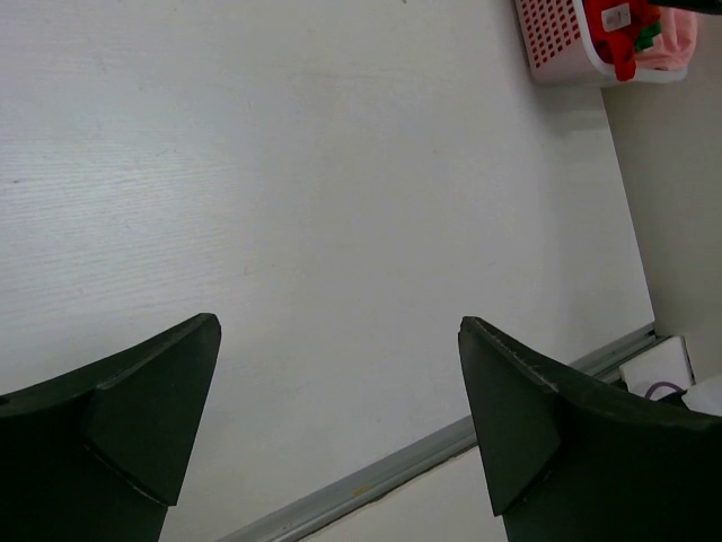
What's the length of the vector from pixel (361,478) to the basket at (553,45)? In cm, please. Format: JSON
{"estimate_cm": 57.1}

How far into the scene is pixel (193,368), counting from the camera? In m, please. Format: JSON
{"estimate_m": 0.128}

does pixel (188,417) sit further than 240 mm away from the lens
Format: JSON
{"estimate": false}

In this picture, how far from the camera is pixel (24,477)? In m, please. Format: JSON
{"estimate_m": 0.064}

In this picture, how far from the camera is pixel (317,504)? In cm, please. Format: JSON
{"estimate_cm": 39.1}

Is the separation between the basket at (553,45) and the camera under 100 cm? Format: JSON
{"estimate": true}

